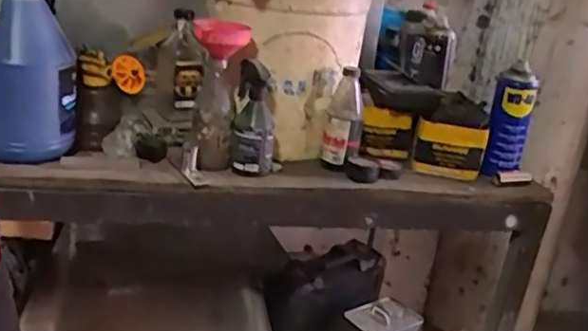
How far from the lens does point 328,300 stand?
140.8 cm

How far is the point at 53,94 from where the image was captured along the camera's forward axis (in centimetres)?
90.1

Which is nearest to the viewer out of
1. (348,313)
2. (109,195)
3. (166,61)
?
(109,195)

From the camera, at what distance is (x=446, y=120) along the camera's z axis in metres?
1.045

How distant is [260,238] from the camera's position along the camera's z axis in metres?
1.411

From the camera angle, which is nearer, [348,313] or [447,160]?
[447,160]

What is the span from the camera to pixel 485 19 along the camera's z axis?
70.69 inches

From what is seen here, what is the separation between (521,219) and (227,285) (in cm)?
57.7

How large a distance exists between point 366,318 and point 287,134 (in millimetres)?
561

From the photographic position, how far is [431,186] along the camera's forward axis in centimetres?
105.2

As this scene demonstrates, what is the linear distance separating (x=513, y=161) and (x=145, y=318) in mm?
726

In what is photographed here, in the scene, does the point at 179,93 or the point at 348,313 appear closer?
the point at 179,93

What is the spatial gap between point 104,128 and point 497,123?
0.652m

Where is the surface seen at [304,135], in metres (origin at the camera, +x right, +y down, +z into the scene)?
(0.017, -0.049, 1.015)

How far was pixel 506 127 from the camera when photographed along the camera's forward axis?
1055mm

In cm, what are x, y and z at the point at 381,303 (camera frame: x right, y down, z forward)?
(19.6, 31.2, 140.8)

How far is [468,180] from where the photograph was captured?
1.059 m

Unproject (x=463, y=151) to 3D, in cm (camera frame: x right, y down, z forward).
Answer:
(28.6, -2.4, 106.1)

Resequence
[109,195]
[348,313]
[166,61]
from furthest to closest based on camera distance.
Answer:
1. [348,313]
2. [166,61]
3. [109,195]

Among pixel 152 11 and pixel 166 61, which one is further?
pixel 152 11

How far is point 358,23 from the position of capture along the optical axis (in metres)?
1.001

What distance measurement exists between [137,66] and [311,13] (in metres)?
0.310

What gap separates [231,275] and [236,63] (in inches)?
18.63
